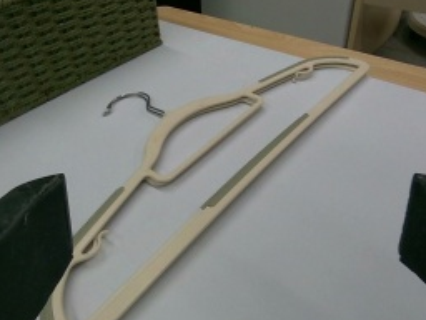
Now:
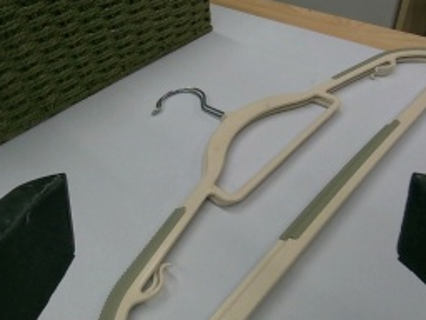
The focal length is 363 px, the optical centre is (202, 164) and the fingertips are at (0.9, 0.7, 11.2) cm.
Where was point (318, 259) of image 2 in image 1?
[230, 222]
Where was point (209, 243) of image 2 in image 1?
[143, 214]
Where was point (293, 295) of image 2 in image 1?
[207, 250]
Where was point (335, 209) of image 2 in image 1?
[248, 183]
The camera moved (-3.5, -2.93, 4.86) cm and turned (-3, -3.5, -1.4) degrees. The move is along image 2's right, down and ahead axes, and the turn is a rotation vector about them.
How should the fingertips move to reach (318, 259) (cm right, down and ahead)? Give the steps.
In image 1: (230, 222)
Lens distortion: small
With the camera's turn undone = (230, 222) rotated by (3, 3.5, 1.4) degrees = (251, 204)
Disparity in x = 251 - 318 = -67 px
Pixels from centre = 251 - 202 = 49 px
Depth = (focal length · move right - pixels from centre · move ahead) / disparity = (363 · (-3.5) - 49 · 4.86) / (-67) = (-1270.5 - 238.14) / (-67) = -1508.64 / (-67) = 22.5 cm
Right of the camera = (x - centre x) · depth / focal length = (318 - 202) · 22.5 / 363 = 7.2 cm
Down from the camera = (y - centre y) · depth / focal length = (259 - 164) · 22.5 / 363 = 5.9 cm
From the fingertips = (right, down, depth) - fingertips = (7.2, 5.9, 22.5) - (0.9, 0.7, 11.2) = (6.3, 5.2, 11.3) cm
Between the fingers? no
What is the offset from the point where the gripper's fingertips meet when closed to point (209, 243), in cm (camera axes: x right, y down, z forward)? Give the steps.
In image 1: (143, 214)
Lens distortion: small
With the camera's turn undone = (143, 214) rotated by (3, 3.5, 1.4) degrees = (165, 193)
Disparity in y = 193 - 243 = -50 px
Pixels from centre = 193 - 164 = 29 px
Depth = (focal length · move down - pixels from centre · move ahead) / disparity = (363 · (-2.93) - 29 · 4.86) / (-50) = (-1063.59 - 140.94) / (-50) = -1204.53 / (-50) = 24.1 cm
Right of the camera = (x - centre x) · depth / focal length = (209 - 202) · 24.1 / 363 = 0.5 cm
Down from the camera = (y - centre y) · depth / focal length = (243 - 164) · 24.1 / 363 = 5.2 cm
From the fingertips = (right, down, depth) - fingertips = (0.5, 5.2, 24.1) - (0.9, 0.7, 11.2) = (-0.4, 4.5, 12.9) cm
Between the fingers? no
